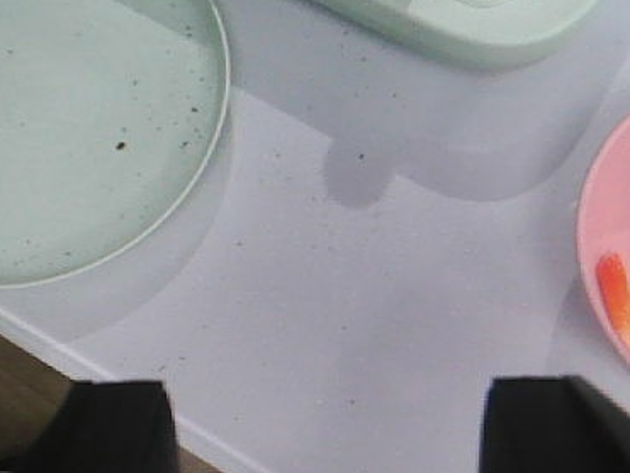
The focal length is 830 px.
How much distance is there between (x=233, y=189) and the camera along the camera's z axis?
365 millimetres

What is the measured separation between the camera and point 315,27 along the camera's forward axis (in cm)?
38.5

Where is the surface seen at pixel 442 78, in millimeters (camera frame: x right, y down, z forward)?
(58, -71, 374)

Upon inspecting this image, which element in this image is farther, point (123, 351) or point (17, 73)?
point (17, 73)

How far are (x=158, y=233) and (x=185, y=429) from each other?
0.08m

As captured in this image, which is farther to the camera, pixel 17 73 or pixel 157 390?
pixel 17 73

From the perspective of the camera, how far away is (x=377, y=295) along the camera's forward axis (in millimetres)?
348

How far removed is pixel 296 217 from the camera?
36.0cm

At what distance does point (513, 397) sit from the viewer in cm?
10.4

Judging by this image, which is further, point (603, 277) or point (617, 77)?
point (617, 77)

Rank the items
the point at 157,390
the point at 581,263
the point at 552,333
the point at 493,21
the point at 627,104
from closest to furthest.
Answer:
the point at 157,390
the point at 581,263
the point at 493,21
the point at 552,333
the point at 627,104

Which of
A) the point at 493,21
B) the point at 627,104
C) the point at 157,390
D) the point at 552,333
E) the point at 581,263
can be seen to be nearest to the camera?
the point at 157,390

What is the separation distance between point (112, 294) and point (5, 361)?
2.890 ft

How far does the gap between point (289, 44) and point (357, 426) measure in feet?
0.57

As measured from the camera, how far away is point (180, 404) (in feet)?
1.12

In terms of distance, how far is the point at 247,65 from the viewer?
383mm

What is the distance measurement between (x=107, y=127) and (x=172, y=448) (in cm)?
28.8

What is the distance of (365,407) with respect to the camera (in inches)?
13.20

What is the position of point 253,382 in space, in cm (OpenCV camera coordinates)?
(-2.5, 6.0, 34.1)

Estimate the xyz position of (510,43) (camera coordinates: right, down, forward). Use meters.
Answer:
(0.074, -0.073, 0.313)

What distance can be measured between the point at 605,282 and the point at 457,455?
3.48 inches

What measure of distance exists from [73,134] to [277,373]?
0.14 meters

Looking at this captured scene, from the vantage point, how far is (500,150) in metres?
0.36
